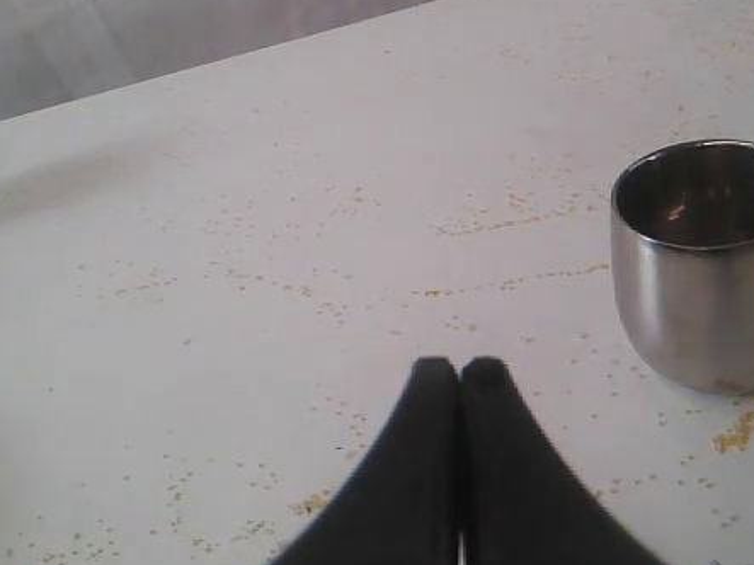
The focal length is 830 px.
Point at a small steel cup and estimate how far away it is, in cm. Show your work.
Position in the image: (715, 223)
Endpoints: (712, 140), (725, 391)
Apparent size = sqrt((725 - 712)^2 + (391 - 140)^2) = 251 px
Real size: about 9.2 cm
Distance = focal length * real size / apparent size = 830 * 9.2 / 251 = 30.4 cm
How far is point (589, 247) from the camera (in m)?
0.397
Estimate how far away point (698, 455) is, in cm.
29.4
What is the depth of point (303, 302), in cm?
41.4
